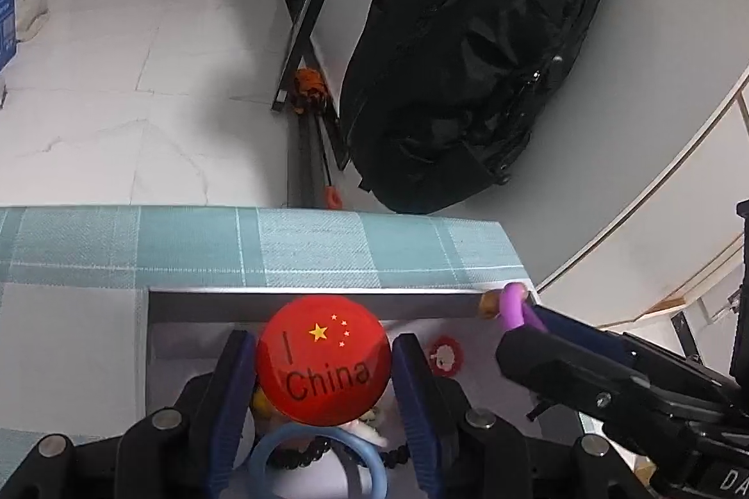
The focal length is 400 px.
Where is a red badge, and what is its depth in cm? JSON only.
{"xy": [323, 350], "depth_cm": 11.7}
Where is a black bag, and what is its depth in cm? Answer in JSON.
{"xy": [455, 67], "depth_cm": 35.5}
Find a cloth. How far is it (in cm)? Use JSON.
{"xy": [9, 333], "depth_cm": 14.4}
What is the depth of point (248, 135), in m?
0.959
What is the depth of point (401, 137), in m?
0.447
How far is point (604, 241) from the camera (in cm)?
37.0
